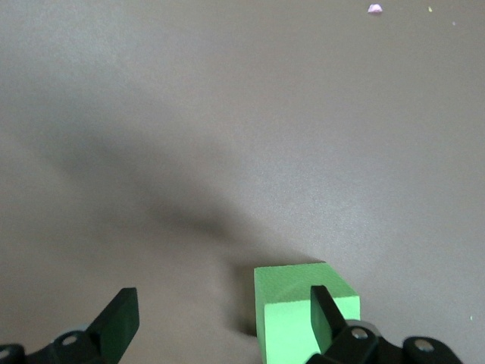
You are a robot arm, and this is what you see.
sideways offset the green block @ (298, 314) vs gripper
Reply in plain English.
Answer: Estimate: 0.044 m right.
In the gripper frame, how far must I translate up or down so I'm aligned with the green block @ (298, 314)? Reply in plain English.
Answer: Roughly 0.021 m down.
